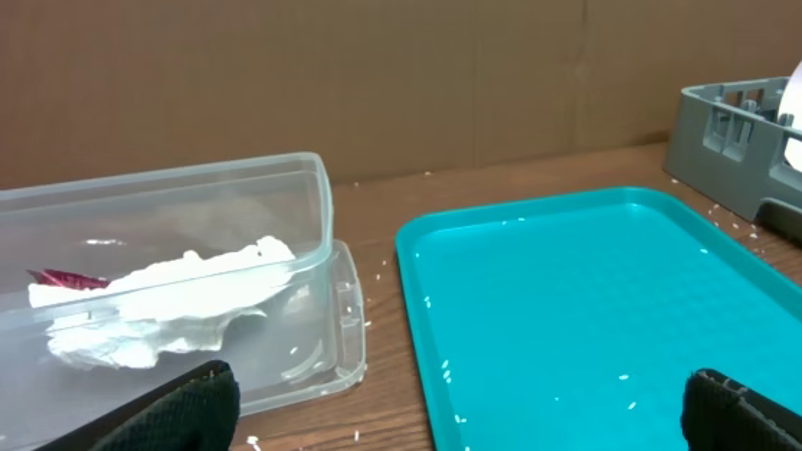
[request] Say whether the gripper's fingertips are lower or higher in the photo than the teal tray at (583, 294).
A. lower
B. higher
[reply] A
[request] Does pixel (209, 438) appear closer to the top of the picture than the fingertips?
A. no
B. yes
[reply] A
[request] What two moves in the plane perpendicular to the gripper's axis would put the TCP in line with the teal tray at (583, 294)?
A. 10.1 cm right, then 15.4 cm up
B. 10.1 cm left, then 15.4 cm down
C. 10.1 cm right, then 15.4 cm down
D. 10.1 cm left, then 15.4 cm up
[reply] C
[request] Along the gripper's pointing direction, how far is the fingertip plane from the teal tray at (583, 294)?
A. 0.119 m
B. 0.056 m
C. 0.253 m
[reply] C
